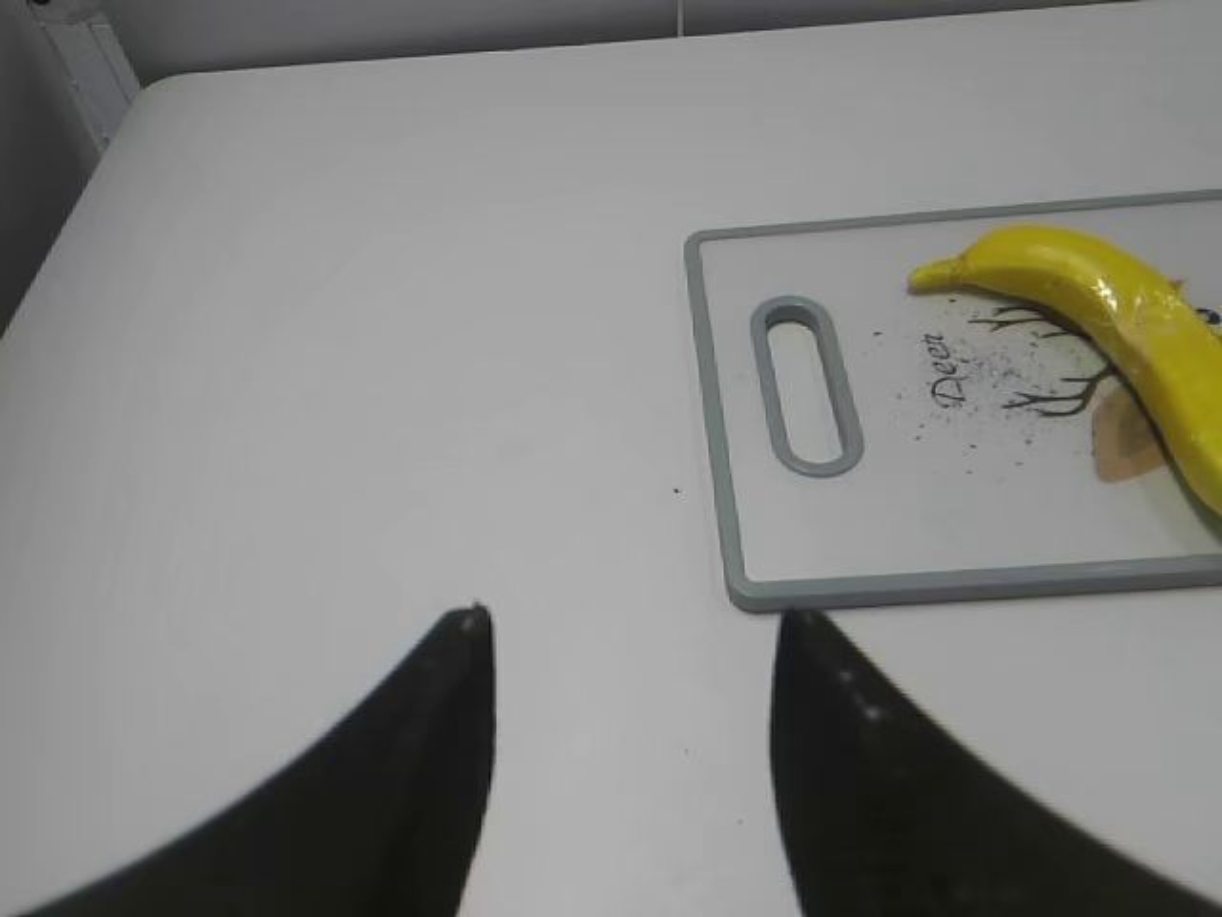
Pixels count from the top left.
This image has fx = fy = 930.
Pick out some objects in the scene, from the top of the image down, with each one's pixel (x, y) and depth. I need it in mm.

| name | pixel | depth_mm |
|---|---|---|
| yellow banana | [1173, 362] | 390 |
| white cutting board | [976, 474] | 394 |

